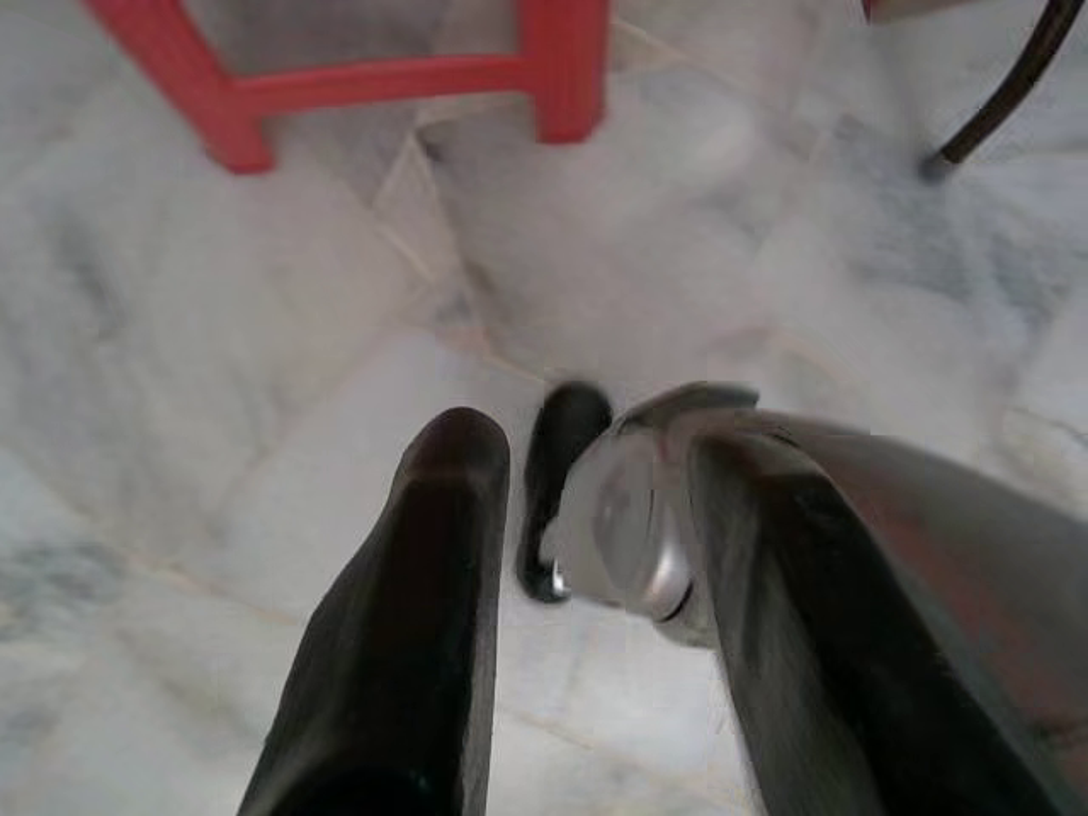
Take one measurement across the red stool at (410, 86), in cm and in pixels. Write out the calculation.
Real size ≈ 31.6 cm
Endpoints: (158, 86), (602, 86)
Apparent size = 602 - 158 = 444 px
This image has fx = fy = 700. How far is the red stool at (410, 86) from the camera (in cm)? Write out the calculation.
Distance from the camera = focal length * real size / apparent size = 700 * 31.6 / 444 = 49.8 cm
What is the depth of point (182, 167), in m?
0.600
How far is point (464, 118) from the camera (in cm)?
61.3
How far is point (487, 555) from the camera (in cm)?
7.2
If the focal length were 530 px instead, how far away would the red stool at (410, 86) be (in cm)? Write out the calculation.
Distance from the camera = focal length * real size / apparent size = 530 * 31.6 / 444 = 37.7 cm
